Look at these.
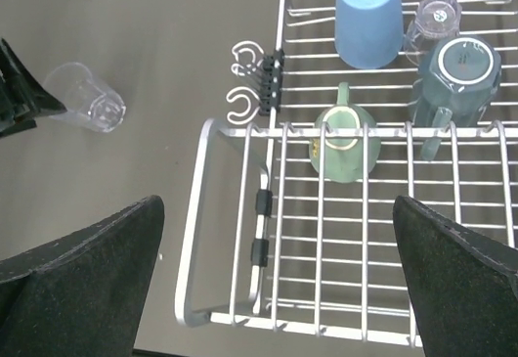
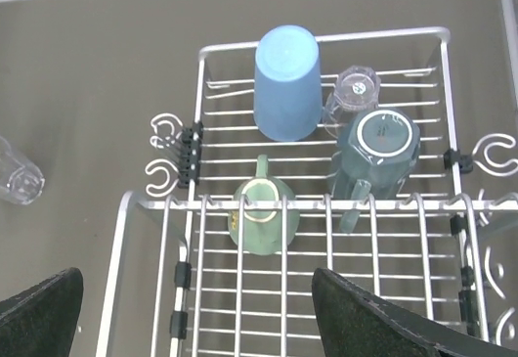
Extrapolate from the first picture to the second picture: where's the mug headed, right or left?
left
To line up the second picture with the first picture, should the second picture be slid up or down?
up
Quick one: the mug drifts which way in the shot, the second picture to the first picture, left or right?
right
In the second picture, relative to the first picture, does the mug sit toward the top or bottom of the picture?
bottom
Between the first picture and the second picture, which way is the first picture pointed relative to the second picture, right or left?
left
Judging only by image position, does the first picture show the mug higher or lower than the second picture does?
higher
